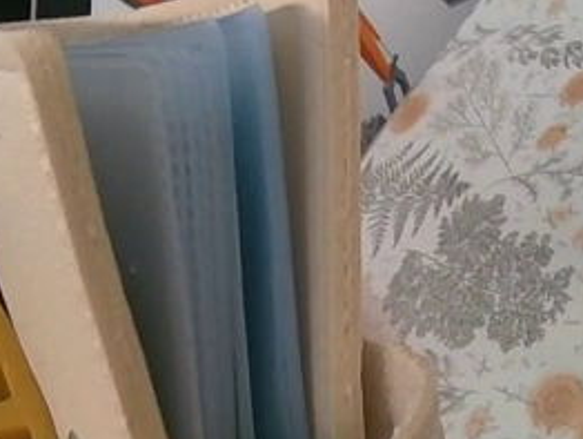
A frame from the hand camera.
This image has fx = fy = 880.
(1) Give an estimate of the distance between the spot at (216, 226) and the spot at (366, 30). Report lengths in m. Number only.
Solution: 0.724
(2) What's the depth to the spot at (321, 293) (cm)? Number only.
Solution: 8.6
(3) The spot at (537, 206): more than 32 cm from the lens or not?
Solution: yes
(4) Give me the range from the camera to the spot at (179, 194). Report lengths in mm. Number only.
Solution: 81
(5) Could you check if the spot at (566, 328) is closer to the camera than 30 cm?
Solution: no
